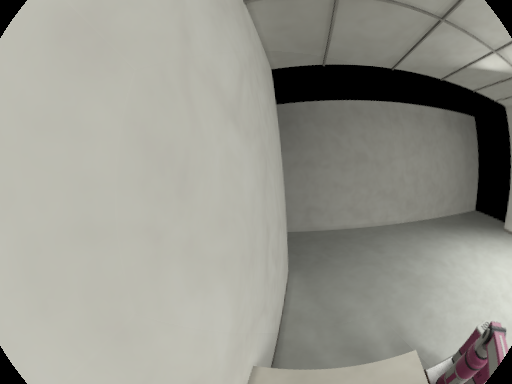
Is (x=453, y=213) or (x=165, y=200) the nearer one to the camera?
(x=165, y=200)

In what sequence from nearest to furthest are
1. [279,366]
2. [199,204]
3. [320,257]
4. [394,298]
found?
[199,204]
[279,366]
[394,298]
[320,257]

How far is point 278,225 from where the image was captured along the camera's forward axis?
5.730ft

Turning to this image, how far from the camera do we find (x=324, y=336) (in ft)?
4.742

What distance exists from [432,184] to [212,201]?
604.9 centimetres

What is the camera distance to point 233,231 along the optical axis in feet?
1.971

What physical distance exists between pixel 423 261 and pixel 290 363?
9.565ft

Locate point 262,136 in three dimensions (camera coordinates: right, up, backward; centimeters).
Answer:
(4.5, 38.4, -120.5)

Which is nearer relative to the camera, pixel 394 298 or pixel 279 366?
pixel 279 366

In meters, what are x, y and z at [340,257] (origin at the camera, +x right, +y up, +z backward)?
(1.631, -1.264, -3.055)

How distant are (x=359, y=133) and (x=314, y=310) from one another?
401.0 cm

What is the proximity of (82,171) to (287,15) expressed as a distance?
1.969 m

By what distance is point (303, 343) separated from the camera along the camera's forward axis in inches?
55.60

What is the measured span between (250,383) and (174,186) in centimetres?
100.8

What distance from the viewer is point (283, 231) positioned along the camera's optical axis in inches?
86.27

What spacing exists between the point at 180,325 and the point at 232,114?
26.89 inches

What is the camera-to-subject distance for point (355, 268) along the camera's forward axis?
102.37 inches

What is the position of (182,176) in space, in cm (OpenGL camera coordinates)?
(-15.0, 3.2, -34.6)

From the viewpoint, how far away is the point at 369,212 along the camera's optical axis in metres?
4.098

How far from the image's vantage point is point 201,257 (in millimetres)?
391

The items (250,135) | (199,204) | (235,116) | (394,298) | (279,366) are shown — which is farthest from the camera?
(394,298)

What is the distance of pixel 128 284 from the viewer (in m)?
0.187

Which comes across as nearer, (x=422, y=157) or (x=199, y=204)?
(x=199, y=204)
